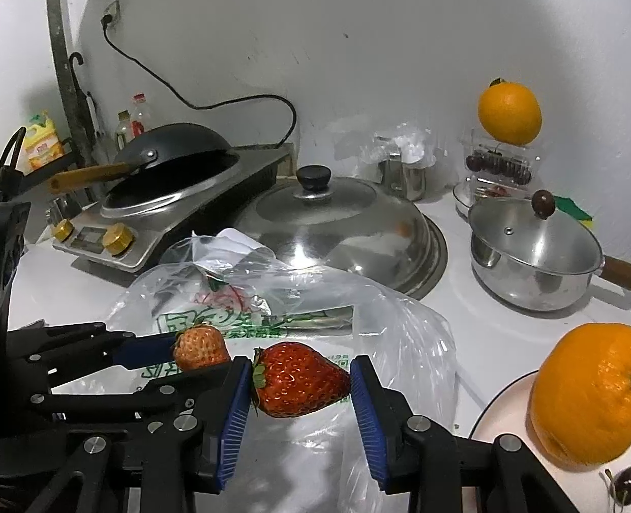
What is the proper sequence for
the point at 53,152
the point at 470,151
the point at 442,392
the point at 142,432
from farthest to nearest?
1. the point at 53,152
2. the point at 470,151
3. the point at 442,392
4. the point at 142,432

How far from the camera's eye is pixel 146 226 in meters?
0.366

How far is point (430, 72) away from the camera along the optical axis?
0.464 meters

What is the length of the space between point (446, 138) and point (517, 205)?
269 mm

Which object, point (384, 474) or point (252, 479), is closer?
point (384, 474)

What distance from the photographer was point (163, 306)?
29.9 cm

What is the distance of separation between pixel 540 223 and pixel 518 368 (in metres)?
0.151

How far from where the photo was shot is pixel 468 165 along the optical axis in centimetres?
42.6

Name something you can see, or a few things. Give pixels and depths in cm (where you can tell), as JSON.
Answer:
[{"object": "large domed lid", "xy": [341, 224], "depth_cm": 33.7}, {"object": "tabletop", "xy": [468, 315], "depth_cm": 28.3}, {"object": "small lidded pot", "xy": [534, 249], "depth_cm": 25.6}, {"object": "clear plastic bag", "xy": [305, 305]}, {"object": "plate", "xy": [499, 417], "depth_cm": 16.8}, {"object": "darker red strawberry", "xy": [300, 380], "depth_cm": 10.3}]

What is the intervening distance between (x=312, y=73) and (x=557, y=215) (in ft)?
1.659

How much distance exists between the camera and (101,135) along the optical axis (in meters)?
0.890

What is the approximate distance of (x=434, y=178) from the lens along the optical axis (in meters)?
0.526

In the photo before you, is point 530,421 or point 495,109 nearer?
point 530,421

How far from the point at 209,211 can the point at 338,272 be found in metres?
0.258

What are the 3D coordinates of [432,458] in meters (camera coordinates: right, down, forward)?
(0.029, 0.047, 0.059)

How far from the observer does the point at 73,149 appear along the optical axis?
863mm

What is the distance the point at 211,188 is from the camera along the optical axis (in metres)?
0.435

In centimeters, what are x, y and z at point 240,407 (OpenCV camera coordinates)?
(-2.4, 4.8, 9.0)
